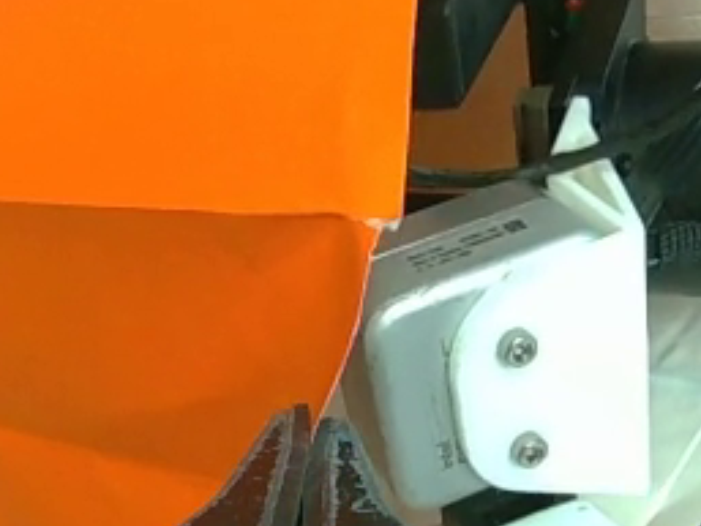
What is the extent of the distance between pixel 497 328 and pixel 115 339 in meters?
0.062

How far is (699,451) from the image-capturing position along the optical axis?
0.825ft

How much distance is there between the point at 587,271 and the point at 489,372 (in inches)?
0.81

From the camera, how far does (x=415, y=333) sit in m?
0.154

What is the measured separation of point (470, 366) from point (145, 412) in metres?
0.058

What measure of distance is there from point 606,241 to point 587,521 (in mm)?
46

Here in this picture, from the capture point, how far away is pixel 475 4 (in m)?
0.203

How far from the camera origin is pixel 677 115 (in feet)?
0.682

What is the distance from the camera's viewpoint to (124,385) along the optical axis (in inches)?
7.04

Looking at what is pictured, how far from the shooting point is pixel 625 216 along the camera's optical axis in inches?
6.33

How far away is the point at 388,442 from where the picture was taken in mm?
161

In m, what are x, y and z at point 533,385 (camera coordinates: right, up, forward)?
(0.028, -0.019, 0.160)

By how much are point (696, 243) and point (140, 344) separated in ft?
0.375

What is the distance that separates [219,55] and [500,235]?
0.050 m

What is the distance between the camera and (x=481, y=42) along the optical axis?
20.8cm

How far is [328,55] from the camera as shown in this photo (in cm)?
14.2

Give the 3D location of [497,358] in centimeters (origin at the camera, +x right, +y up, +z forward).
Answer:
(2.2, -1.4, 15.7)

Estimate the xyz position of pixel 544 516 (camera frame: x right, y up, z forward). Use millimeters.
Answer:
(31, -41, 171)
